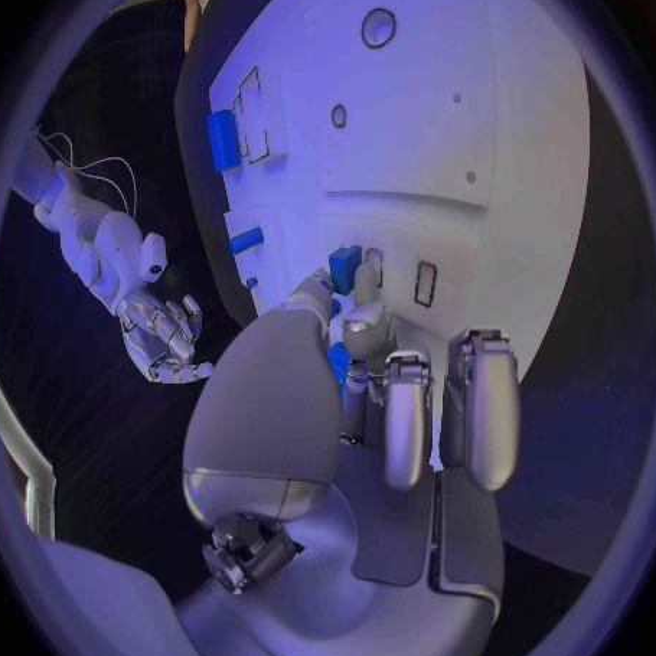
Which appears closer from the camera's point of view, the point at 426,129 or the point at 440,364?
the point at 426,129

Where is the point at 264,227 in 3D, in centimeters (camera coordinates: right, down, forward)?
(-7.2, -9.2, 20.7)

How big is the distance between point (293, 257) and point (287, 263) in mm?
14

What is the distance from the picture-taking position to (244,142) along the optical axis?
0.17m

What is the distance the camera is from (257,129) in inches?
5.33

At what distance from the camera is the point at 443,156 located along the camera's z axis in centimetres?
7.3

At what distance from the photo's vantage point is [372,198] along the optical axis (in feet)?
0.39

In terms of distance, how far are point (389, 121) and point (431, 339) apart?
4.61 inches

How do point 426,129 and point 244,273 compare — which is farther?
point 244,273

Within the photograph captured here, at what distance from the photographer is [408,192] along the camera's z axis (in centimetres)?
9.4

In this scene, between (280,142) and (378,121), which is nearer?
(378,121)

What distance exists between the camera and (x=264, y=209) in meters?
0.20

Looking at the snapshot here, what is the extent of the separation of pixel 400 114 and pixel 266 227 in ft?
0.55

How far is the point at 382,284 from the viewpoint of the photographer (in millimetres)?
136

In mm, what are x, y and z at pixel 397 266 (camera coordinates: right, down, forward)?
(45, -32, 121)

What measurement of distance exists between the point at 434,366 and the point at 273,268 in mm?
194

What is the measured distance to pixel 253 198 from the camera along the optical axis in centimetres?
22.0

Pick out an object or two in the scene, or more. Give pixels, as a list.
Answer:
- board [457, 113]
